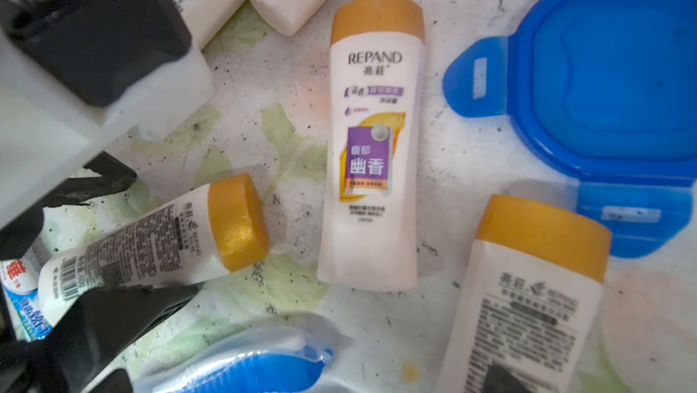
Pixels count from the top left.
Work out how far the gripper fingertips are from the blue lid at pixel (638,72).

The distance separating the blue lid at pixel (638,72) from the fingertips is 162 mm.

